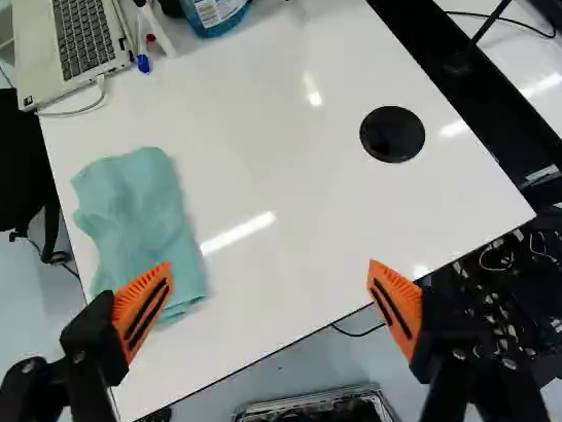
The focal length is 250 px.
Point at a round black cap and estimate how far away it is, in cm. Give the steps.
Location: (392, 134)
Endpoints: (359, 134), (424, 134)
Size in the image = 424 - 359 = 65 px
Actual size ≈ 8.8 cm
Distance from the camera = focal length · actual size / size in the image = 250 · 8.8 / 65 = 33.8 cm
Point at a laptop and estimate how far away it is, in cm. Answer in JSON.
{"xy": [80, 23], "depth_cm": 44.8}
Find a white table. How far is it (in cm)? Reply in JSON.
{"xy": [271, 151], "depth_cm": 36.1}
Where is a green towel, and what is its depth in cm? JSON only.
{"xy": [140, 225], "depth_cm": 32.1}
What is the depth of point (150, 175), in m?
0.342
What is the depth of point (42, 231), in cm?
124.8
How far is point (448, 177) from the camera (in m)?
0.323
